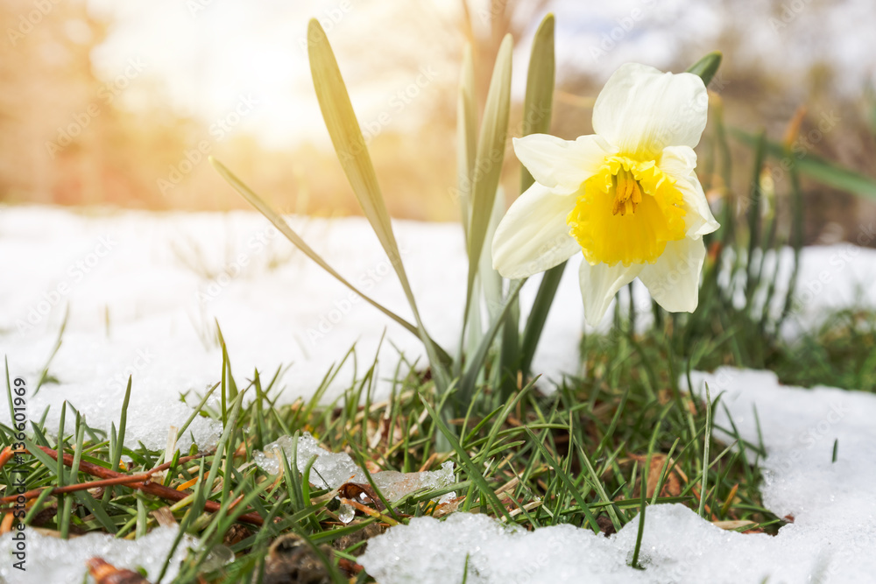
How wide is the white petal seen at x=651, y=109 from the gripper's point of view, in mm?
39
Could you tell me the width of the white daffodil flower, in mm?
92
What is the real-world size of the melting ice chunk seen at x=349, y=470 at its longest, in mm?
74
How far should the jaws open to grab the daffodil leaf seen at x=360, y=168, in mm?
11
